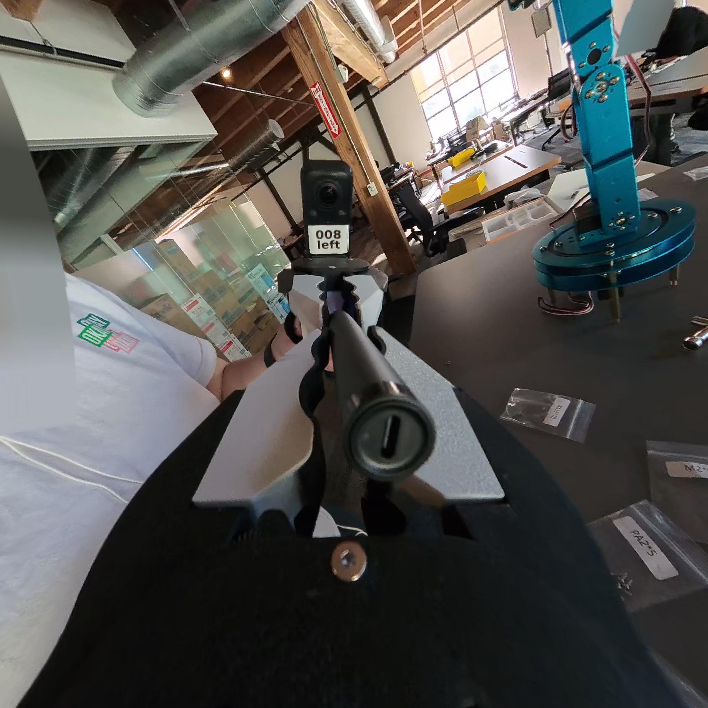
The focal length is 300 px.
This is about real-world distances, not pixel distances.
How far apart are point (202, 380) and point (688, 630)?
462 millimetres

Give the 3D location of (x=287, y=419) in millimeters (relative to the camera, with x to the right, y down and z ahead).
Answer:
(-19, 18, 83)

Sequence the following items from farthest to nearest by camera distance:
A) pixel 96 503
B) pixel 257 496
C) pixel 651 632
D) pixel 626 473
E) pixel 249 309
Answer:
pixel 249 309 > pixel 96 503 > pixel 626 473 > pixel 651 632 > pixel 257 496

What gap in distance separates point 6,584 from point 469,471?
267 mm

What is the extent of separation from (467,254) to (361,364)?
24.63 inches

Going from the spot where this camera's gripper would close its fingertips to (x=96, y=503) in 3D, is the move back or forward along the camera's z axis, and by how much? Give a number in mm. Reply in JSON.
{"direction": "forward", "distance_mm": 63}

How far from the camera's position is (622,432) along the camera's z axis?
215 mm

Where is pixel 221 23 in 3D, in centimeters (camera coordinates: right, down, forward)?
(-94.1, -234.1, 210.3)

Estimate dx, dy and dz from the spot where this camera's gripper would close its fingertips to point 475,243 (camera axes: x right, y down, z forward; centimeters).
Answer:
(66.2, -58.7, 146.5)

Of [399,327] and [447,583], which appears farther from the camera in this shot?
[399,327]

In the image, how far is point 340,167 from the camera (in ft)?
0.819

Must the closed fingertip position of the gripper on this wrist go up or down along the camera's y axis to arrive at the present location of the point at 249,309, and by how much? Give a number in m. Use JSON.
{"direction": "up", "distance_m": 0.462}

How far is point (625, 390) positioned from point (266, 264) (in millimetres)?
3840

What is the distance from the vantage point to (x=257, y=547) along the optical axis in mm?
52

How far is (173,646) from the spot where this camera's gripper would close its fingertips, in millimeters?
126

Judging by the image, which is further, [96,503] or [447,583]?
[96,503]

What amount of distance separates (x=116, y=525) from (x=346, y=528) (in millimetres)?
339

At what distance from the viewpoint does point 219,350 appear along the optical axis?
272.9 cm

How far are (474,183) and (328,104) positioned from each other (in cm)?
185.8

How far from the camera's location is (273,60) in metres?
4.296

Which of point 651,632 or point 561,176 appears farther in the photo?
point 561,176

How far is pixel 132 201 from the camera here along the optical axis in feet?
11.838

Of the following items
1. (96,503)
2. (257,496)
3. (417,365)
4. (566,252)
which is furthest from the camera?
(566,252)

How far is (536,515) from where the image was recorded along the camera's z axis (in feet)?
0.198

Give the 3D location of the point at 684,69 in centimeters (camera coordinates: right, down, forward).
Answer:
(229.1, -196.7, 205.6)

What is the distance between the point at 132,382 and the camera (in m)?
0.289

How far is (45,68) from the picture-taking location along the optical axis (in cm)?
204.3
